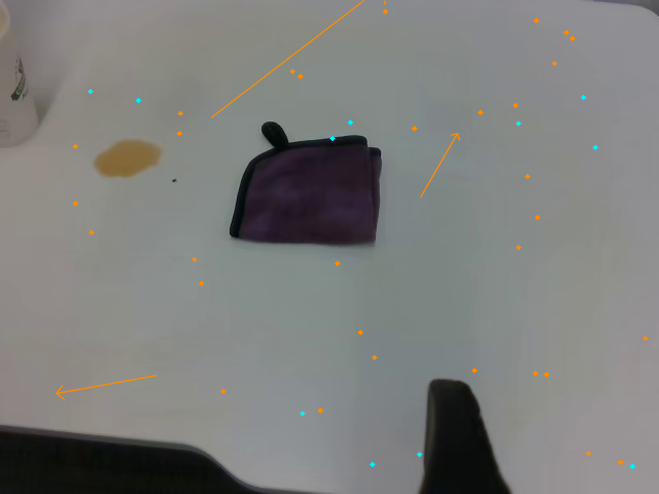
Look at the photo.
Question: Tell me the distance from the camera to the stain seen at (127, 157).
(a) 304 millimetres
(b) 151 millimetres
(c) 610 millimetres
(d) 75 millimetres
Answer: c

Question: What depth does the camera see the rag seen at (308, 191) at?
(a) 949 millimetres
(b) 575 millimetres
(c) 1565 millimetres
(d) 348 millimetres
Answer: b

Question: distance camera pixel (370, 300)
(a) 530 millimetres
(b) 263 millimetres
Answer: a

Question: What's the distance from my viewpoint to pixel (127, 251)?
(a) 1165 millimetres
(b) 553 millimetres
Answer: b

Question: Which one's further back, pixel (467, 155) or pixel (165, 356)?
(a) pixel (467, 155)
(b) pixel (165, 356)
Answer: a

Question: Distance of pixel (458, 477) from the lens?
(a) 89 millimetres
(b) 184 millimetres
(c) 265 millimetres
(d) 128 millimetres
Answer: a

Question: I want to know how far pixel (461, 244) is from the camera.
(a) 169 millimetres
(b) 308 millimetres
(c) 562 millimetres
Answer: c

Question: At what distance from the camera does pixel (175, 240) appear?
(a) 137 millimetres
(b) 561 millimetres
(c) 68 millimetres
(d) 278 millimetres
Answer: b

